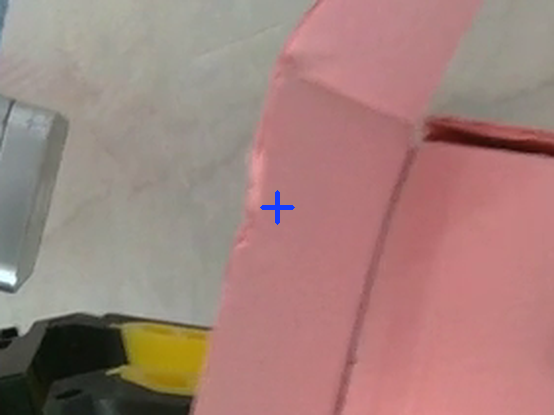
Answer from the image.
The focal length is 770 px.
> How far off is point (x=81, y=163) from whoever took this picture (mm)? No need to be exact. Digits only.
453
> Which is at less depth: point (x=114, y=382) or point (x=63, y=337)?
point (x=114, y=382)
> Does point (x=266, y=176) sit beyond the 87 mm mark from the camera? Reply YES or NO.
YES
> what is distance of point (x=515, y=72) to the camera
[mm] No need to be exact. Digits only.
249
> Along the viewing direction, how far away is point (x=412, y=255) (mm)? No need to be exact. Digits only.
139
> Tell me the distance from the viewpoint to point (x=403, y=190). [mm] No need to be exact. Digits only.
142
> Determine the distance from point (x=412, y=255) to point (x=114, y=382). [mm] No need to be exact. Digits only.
74
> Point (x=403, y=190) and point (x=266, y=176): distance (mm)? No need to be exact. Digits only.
31
